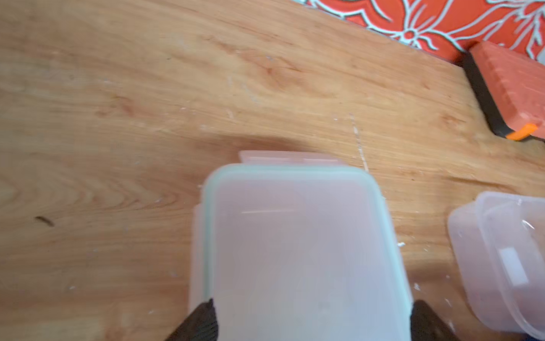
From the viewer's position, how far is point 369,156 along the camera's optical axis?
0.32 metres

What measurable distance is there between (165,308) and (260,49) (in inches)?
11.22

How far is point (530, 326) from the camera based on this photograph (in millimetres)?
217

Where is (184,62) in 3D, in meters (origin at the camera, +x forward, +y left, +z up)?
(0.298, 0.093, 0.111)

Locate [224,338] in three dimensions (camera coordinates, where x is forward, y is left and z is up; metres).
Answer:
(0.163, 0.027, -0.095)

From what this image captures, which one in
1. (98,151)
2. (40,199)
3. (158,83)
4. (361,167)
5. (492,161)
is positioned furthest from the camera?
(492,161)

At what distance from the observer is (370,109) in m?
0.35

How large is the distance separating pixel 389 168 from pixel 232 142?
199mm

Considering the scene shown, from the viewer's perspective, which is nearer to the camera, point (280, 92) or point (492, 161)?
point (280, 92)

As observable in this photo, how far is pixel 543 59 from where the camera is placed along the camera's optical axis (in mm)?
496

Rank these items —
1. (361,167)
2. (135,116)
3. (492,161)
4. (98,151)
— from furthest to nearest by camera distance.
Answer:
(492,161) > (361,167) > (135,116) > (98,151)

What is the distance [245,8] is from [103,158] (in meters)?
0.26

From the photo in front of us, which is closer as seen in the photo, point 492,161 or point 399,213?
point 399,213

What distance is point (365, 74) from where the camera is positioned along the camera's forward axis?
1.252 feet

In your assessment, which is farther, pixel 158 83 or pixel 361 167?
pixel 361 167

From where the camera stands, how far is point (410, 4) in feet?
1.40

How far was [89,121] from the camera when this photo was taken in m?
0.24

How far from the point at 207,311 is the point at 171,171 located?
0.17 m

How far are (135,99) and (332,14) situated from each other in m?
0.36

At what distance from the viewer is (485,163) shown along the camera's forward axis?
378mm

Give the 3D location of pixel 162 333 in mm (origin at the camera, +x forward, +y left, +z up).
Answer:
(195, 75, -107)

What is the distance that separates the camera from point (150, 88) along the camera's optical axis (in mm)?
274

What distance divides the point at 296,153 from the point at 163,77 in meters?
0.15
